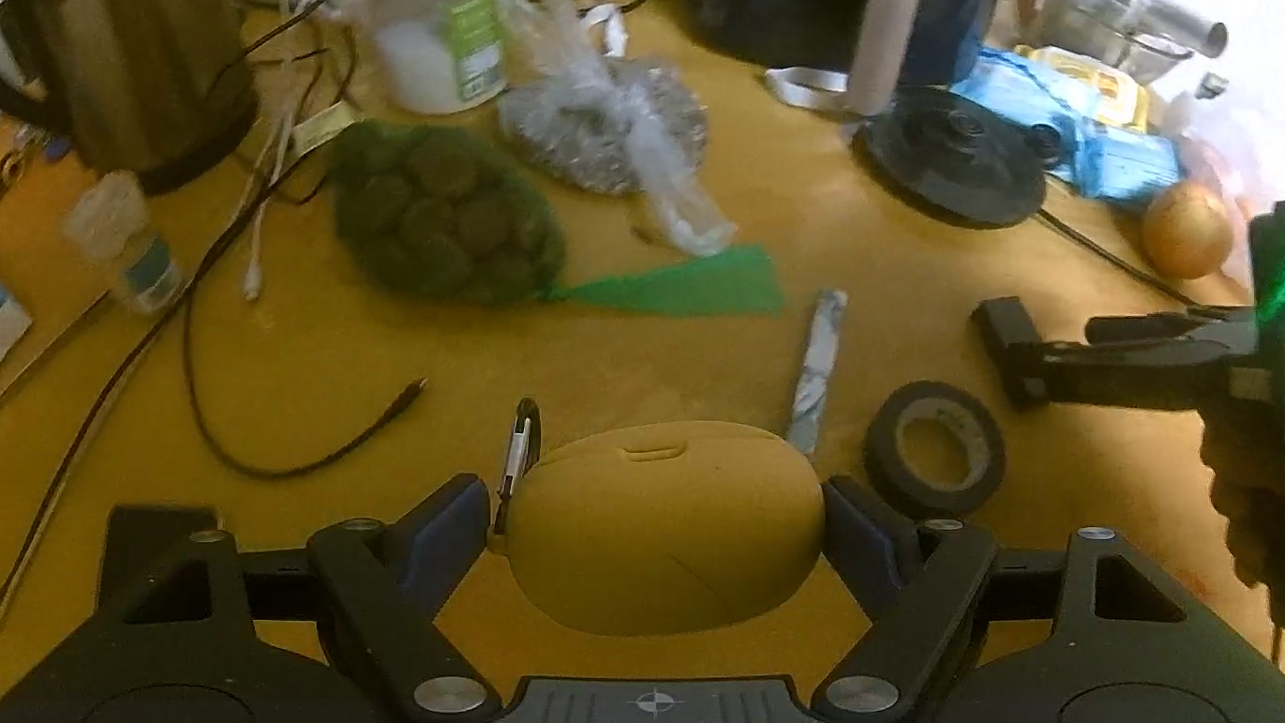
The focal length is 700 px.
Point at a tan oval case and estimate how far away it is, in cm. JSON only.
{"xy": [665, 524], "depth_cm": 12.0}
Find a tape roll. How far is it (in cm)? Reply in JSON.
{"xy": [934, 449], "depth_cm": 28.9}
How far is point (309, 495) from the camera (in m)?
0.25
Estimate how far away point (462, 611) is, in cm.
23.3
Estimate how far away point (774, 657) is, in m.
0.23
